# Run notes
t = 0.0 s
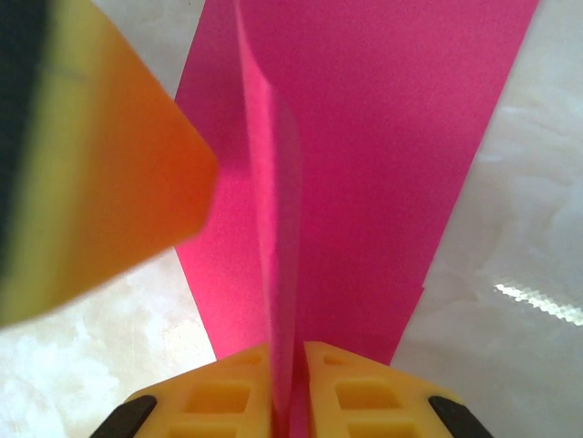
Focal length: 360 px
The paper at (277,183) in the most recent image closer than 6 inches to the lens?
Yes
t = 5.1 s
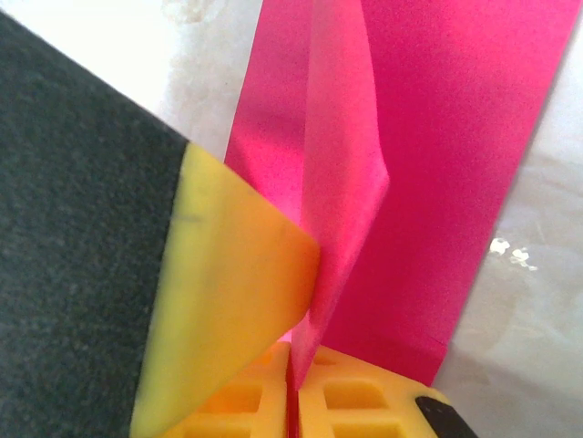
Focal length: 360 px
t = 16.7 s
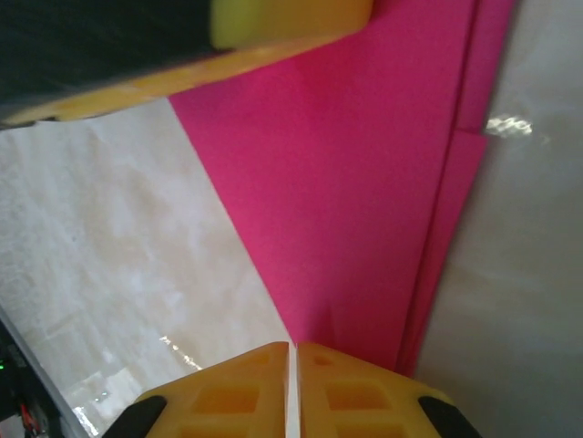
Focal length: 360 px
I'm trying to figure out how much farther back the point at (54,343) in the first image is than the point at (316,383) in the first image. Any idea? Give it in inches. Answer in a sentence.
The range offset of the point at (54,343) in the first image beyond the point at (316,383) in the first image is 2.7 inches.
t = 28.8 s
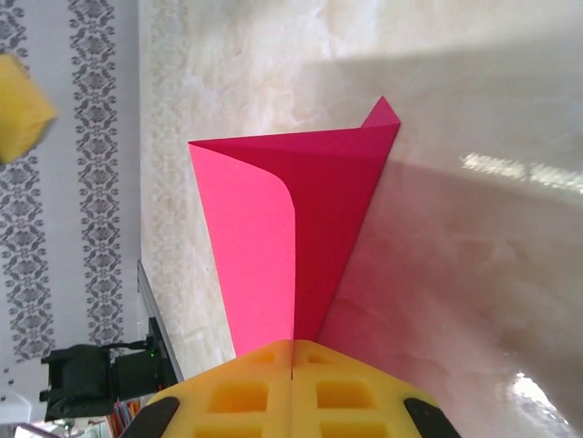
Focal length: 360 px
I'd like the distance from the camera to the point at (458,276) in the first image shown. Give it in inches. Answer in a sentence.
The point at (458,276) in the first image shown sits 3.6 inches from the camera.
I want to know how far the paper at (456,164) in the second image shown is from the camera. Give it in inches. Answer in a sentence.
Measured from the camera, the paper at (456,164) in the second image shown is 3.3 inches away.
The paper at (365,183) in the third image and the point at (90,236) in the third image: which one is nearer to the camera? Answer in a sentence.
Comparing how far the paper at (365,183) in the third image and the point at (90,236) in the third image are from the camera, the nearer is the paper at (365,183) in the third image.
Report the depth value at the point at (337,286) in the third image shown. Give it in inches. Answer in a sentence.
The range from the camera to the point at (337,286) in the third image shown is 3.5 inches.
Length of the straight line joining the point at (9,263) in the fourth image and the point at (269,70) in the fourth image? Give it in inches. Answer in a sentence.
distance from the point at (9,263) in the fourth image to the point at (269,70) in the fourth image is roughly 27.4 inches
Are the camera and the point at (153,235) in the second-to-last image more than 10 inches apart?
No
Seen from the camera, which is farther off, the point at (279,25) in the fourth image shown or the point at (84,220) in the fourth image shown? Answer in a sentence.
From the camera's viewpoint, the farther of the point at (279,25) in the fourth image shown and the point at (84,220) in the fourth image shown is the point at (84,220) in the fourth image shown.
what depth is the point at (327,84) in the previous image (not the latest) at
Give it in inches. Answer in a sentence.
The scene depth at the point at (327,84) in the previous image (not the latest) is 3.0 inches.
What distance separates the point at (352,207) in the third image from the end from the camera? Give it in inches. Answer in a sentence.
The camera is separated from the point at (352,207) in the third image from the end by 2.6 inches.
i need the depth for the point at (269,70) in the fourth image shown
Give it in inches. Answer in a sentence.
The point at (269,70) in the fourth image shown has a depth from the camera of 7.6 inches.
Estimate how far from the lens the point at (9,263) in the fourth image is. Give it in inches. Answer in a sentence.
The point at (9,263) in the fourth image sits 25.4 inches from the camera.
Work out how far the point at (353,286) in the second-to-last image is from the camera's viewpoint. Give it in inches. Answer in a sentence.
The camera is separated from the point at (353,286) in the second-to-last image by 3.3 inches.
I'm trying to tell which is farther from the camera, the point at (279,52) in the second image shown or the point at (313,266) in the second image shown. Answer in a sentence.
Of the point at (279,52) in the second image shown and the point at (313,266) in the second image shown, the one sitting further away is the point at (279,52) in the second image shown.
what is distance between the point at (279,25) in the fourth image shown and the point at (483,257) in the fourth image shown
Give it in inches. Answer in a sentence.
The straight-line distance between the point at (279,25) in the fourth image shown and the point at (483,257) in the fourth image shown is 5.9 inches.
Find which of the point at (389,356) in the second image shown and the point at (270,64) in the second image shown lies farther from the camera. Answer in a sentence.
Of the pair the point at (389,356) in the second image shown and the point at (270,64) in the second image shown, the one farther out is the point at (270,64) in the second image shown.
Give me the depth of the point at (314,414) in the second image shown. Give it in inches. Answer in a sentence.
Measured from the camera, the point at (314,414) in the second image shown is 2.3 inches away.
